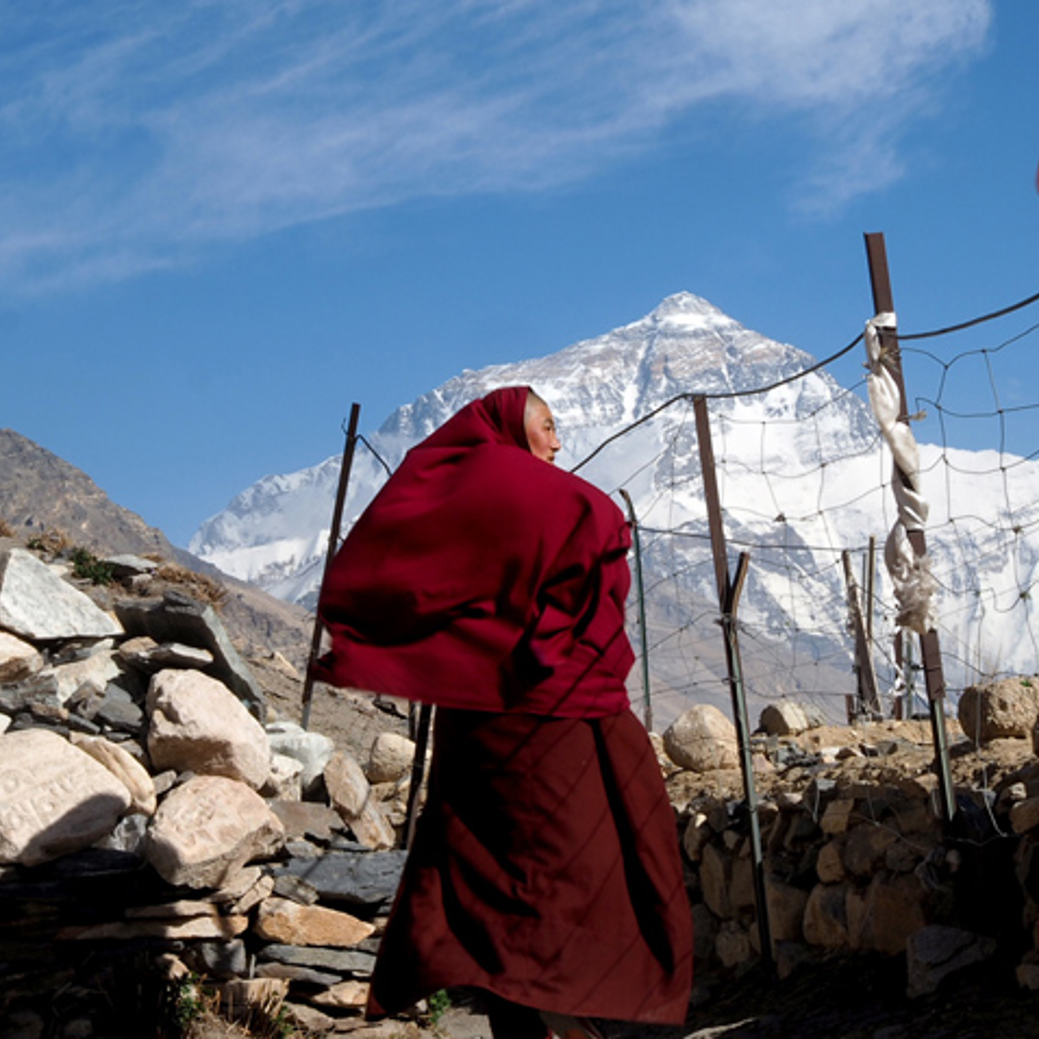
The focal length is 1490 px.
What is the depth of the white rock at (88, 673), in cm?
662.1
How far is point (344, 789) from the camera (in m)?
6.582
